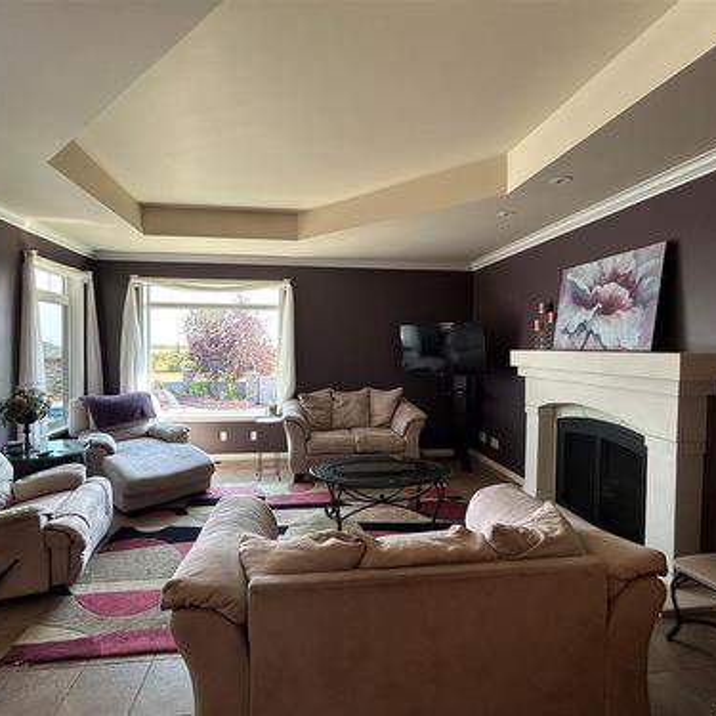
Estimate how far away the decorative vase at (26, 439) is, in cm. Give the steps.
Opposite edges: (27, 423), (27, 455)
Real size ≈ 24.9 cm
Size in the image = 455 - 423 = 32 px
Focal length ≈ 490 px
Depth = focal length * real size / size in the image = 490 * 24.9 / 32 = 381.3 cm
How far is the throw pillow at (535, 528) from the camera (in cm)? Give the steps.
Opposite edges: (482, 534), (573, 528)
Real size ≈ 30.2 cm
Size in the image = sqrt((573 - 482)^2 + (534 - 528)^2) = 91 px
Depth = focal length * real size / size in the image = 490 * 30.2 / 91 = 162.6 cm
